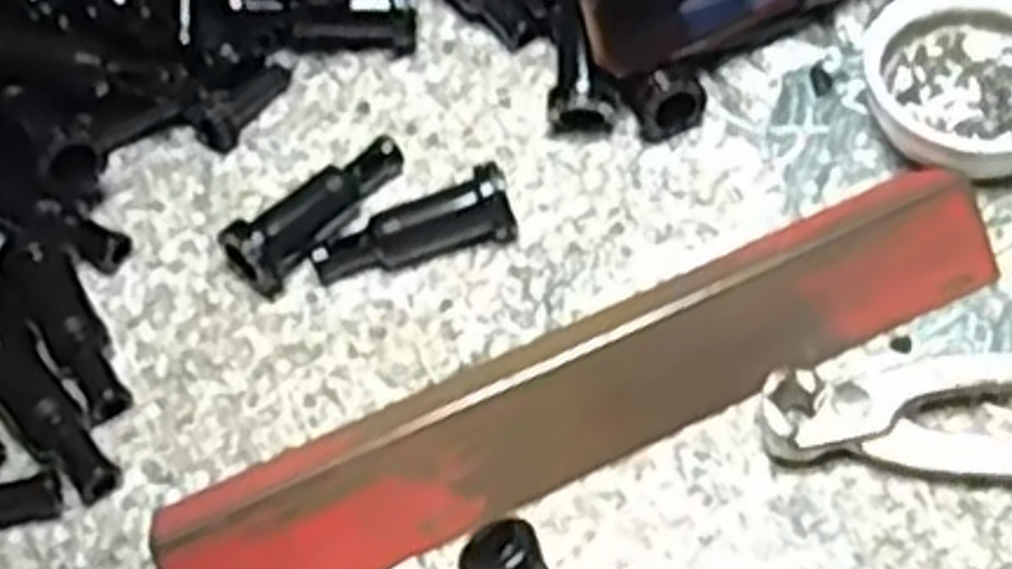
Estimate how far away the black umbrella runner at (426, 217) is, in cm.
44.7
